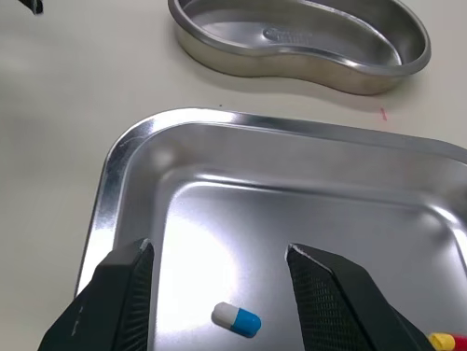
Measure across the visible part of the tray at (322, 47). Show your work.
Actual size ≈ 16.8 cm
Opposite edges: (183, 47), (430, 47)
Size in the image = 430 − 183 = 247 px
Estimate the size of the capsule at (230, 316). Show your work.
Actual size ≈ 2.1 cm
Opposite edges: (213, 310), (258, 328)
Size in the image = √((258 − 213)² + (328 − 310)²) = 48 px
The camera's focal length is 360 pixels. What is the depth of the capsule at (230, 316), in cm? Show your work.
Depth = focal length × actual size / size in the image = 360 × 2.1 / 48 = 15.8 cm
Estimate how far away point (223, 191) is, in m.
0.192
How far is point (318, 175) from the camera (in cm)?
19.0
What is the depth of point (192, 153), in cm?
18.2
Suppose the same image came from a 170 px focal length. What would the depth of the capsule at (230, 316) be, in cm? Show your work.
Depth = focal length × actual size / size in the image = 170 × 2.1 / 48 = 7.4 cm
